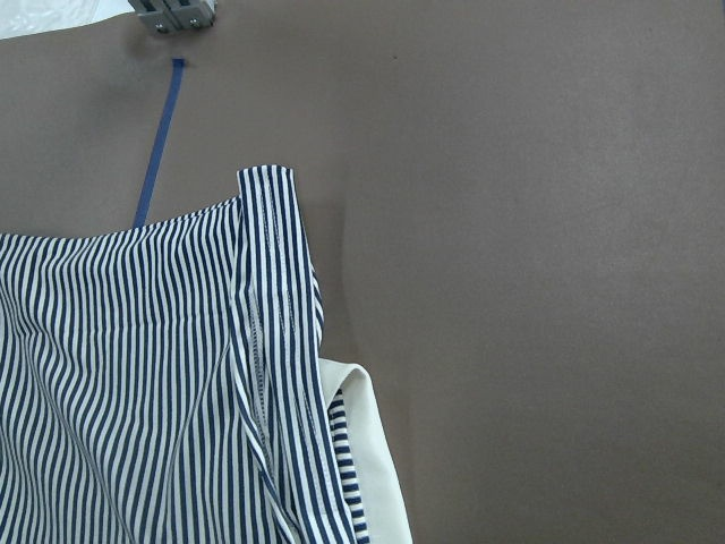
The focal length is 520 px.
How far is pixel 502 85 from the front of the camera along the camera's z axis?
351mm

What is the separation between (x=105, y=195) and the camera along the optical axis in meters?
0.415

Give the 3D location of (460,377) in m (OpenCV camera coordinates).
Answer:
(0.054, 0.060, 0.294)

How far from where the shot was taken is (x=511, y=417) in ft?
0.916

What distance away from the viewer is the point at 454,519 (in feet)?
0.889

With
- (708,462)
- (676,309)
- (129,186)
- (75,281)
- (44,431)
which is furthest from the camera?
(129,186)

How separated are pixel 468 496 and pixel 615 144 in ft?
0.726

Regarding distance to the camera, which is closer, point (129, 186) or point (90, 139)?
point (129, 186)

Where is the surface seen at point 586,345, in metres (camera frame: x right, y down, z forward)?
(0.119, 0.040, 0.282)

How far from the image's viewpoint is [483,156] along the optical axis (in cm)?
33.7

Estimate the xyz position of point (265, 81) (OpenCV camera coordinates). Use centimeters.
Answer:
(-7.7, -14.8, 40.9)

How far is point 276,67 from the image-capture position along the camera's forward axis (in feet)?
1.345

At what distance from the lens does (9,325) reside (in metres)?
0.387

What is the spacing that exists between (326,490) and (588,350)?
15.7 centimetres

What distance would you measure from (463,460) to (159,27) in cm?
41.3

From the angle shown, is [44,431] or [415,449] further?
[44,431]

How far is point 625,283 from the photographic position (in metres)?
0.287

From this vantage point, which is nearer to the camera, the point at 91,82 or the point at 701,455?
the point at 701,455

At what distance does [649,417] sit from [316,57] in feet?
1.081

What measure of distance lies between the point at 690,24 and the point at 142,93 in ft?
1.341

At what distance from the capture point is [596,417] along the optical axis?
268 mm

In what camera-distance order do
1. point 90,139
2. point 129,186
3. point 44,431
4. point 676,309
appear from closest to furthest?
point 676,309, point 44,431, point 129,186, point 90,139

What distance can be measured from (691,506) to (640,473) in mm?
25
